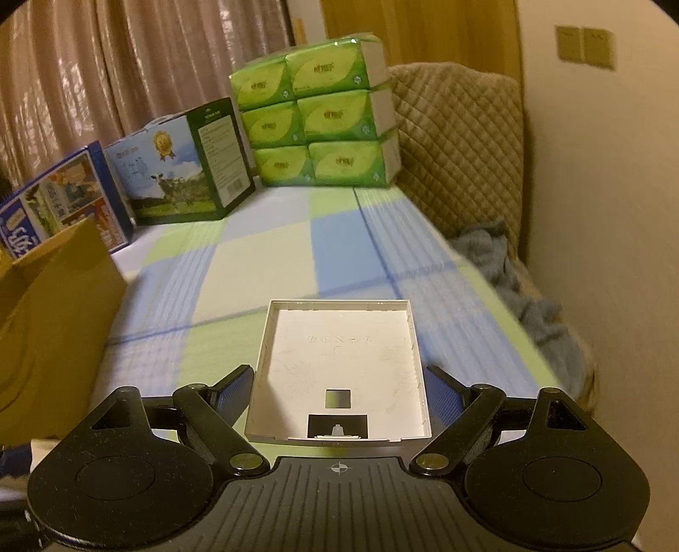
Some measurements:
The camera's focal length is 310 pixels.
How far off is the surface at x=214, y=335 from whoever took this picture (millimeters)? 307 millimeters
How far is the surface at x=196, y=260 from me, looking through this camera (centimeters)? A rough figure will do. 43 centimeters
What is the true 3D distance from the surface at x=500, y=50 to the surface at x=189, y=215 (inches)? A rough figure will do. 32 inches
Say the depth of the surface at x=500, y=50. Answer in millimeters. 540 millimeters
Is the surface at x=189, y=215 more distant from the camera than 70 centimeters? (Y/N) N
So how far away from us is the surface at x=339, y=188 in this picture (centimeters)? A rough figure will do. 53 centimeters
